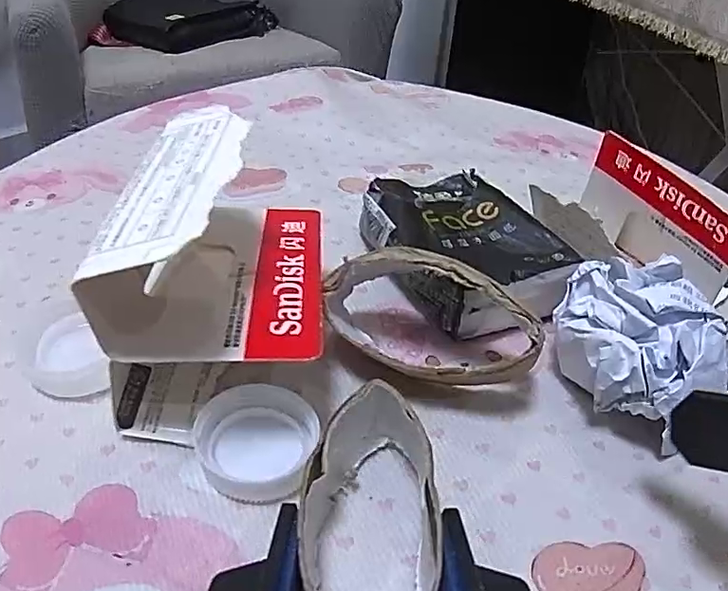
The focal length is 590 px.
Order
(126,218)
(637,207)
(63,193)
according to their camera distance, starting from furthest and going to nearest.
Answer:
(63,193) > (637,207) > (126,218)

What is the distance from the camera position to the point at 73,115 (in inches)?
34.00

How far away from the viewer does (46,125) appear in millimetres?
857

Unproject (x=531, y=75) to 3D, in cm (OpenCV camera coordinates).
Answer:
(46.5, -63.6, 153.1)

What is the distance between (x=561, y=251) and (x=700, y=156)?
1344 mm

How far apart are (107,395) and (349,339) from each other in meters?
0.07

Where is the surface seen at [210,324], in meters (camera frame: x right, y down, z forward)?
(-0.037, 0.007, 0.139)

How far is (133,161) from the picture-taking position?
272 mm

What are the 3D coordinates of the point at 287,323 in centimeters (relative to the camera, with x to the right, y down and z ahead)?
(-1.9, 0.6, 14.0)

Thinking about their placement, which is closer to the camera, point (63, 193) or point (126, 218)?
point (126, 218)

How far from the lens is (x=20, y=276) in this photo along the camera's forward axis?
0.642ft

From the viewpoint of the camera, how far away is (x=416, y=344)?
7.12 inches

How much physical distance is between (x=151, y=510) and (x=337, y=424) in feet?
0.17

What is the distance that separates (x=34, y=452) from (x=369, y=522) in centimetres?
9.2

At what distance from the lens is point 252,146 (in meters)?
0.29

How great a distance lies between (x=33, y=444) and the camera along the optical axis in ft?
0.45

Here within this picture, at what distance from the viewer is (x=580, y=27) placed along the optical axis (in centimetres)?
147.5

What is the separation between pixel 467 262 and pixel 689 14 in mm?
903

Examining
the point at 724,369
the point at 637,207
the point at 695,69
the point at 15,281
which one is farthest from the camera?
the point at 695,69

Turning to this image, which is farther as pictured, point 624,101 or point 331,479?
point 624,101

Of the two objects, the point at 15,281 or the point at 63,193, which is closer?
the point at 15,281

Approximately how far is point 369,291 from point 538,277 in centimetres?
5.7

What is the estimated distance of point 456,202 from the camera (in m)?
0.22
